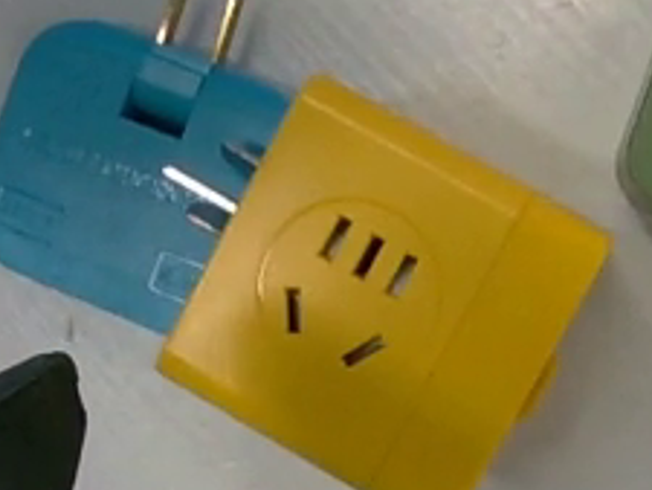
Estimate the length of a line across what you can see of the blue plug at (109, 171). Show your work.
Actual size: about 6.0 cm
Endpoints: (53, 286), (178, 34)
Apparent size = sqrt((178 - 53)^2 + (286 - 34)^2) = 281 px
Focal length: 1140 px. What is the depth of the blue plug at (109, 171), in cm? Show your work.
Depth = focal length * actual size / apparent size = 1140 * 6.0 / 281 = 24.3 cm
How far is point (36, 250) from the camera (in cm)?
24.0
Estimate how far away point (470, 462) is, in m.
0.189
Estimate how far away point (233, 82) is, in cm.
23.9
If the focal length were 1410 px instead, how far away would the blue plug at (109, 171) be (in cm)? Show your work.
Depth = focal length * actual size / apparent size = 1410 * 6.0 / 281 = 30.1 cm
